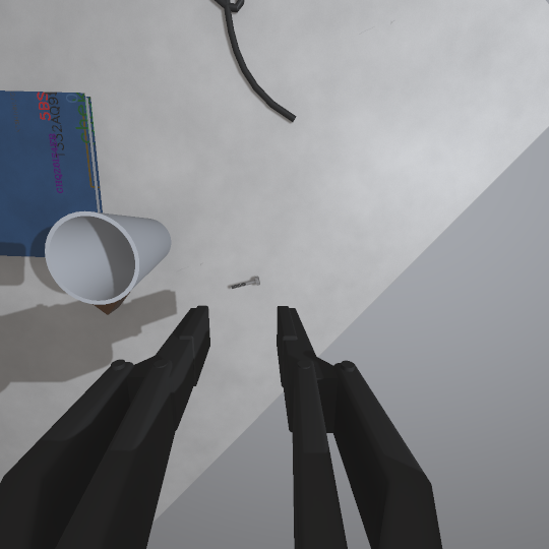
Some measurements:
Distance from the fingertips to the cup at pixel <104, 254>: 163 millimetres.
Projected onto the approach axis, the distance from the fingertips to the bolt at pixel <247, 283> comes to 133 millimetres.
Seen from the hand camera, aiming at the point at <531, 140> calls for a shift up.
The forward offset of the point at <531, 140> from the gripper's fingertips along the gripper's pointing direction is 139 millimetres.
Looking down the gripper's axis, the fingertips are behind the point at <145, 15> by 140 millimetres.
